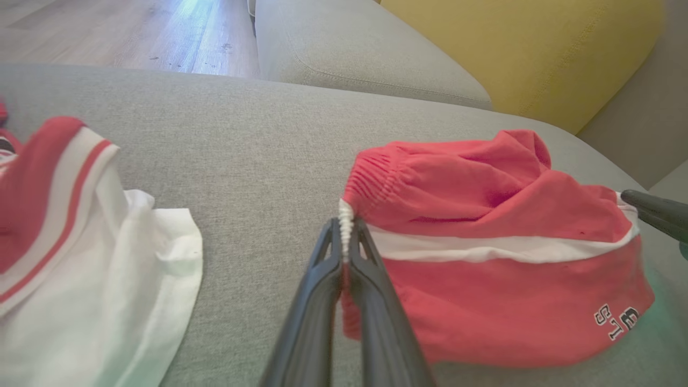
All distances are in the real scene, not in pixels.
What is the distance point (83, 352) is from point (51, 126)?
9.5cm

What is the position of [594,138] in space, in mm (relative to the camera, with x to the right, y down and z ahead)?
(765, -203, 769)

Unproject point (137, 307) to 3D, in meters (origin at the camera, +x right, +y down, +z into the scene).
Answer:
(-0.094, 0.046, 0.115)

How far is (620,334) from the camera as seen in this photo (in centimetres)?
18.2

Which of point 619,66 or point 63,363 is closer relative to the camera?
point 63,363

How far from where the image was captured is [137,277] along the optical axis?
12.0 cm

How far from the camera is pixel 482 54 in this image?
783 millimetres

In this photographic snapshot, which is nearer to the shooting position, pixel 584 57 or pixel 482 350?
pixel 482 350

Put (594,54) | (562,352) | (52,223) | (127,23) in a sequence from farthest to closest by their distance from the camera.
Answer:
1. (127,23)
2. (594,54)
3. (562,352)
4. (52,223)

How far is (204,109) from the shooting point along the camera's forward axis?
246 millimetres

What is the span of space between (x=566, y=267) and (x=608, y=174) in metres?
0.394

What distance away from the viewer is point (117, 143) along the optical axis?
0.193m

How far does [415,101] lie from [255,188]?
1.065 feet

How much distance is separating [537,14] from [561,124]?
0.304 metres

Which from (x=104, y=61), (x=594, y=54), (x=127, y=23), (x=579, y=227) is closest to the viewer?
(x=579, y=227)

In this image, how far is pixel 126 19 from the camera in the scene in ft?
4.121

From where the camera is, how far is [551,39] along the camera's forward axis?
0.609 metres

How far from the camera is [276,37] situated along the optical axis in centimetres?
66.3

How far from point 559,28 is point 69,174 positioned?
89.0cm

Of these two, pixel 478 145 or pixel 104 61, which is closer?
pixel 478 145

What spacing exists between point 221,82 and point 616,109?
1.026m

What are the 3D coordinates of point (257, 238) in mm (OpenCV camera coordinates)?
(-55, 22, 167)

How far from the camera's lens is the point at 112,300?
0.363ft
